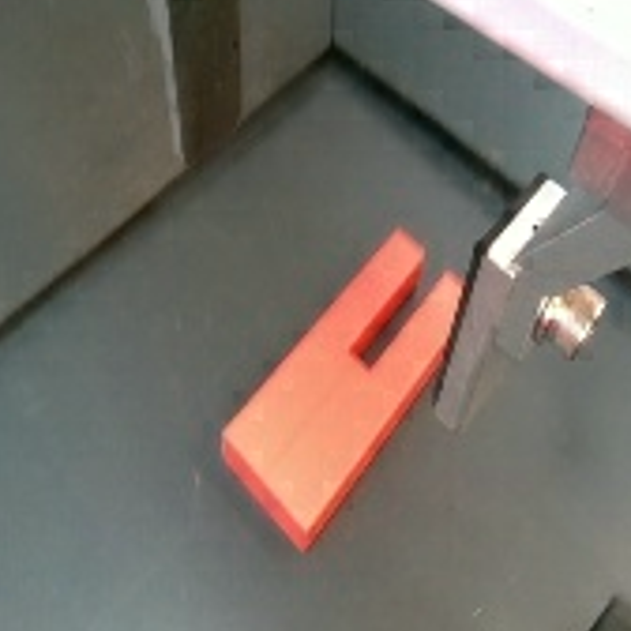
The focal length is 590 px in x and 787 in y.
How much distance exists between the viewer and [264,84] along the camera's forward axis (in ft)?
0.948

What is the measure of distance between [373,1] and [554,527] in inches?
8.11

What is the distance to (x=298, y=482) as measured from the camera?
0.631 feet

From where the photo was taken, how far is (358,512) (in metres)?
0.206

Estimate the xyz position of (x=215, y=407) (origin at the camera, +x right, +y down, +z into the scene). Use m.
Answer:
(-0.038, 0.026, 0.220)

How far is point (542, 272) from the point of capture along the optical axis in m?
0.105

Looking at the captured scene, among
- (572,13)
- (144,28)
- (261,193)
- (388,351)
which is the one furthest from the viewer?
(261,193)

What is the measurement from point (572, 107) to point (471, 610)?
0.555 feet

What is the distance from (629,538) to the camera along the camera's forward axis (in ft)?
0.687

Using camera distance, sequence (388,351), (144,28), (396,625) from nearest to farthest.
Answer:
(396,625) < (388,351) < (144,28)

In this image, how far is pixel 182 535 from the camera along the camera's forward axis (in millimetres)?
196

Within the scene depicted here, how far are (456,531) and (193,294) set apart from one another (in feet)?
0.408

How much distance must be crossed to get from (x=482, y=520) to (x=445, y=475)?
0.68 inches

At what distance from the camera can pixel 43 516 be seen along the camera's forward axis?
19.5 cm

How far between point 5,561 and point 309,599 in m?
0.102

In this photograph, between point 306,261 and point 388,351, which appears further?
point 306,261

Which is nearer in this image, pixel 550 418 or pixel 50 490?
pixel 50 490

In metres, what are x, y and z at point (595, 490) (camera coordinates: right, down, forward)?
(0.102, 0.048, 0.217)

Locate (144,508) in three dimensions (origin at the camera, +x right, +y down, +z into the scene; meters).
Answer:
(-0.060, 0.051, 0.199)

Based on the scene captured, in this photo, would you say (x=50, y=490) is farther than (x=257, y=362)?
No

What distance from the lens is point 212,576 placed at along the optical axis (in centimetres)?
19.0

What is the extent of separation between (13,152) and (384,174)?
0.162 m

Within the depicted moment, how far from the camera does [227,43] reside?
0.161m
